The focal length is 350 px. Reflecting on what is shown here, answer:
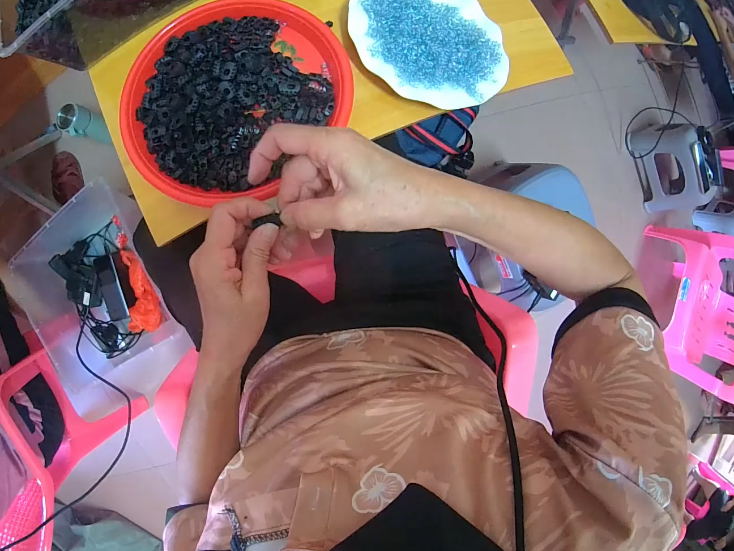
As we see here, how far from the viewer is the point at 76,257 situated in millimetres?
526

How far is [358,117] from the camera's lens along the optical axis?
0.355 m

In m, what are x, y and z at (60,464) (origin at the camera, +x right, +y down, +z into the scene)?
(-0.674, 0.429, 0.475)

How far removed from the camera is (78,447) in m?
0.537

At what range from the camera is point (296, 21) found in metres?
0.303

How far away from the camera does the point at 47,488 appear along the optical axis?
326mm

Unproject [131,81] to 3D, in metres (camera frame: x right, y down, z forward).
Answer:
(-0.239, -0.216, 0.270)

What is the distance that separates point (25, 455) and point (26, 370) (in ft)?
0.546

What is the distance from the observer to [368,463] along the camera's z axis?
0.718 feet

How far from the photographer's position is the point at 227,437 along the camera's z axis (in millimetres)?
283

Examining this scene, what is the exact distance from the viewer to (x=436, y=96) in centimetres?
33.7

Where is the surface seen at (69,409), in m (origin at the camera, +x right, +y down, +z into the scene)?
(-0.637, 0.292, 0.517)

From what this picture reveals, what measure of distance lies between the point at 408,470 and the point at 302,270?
40.9 cm

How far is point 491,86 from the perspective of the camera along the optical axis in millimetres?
341

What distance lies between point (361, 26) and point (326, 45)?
1.84 inches

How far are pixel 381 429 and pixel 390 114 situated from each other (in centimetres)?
30.7
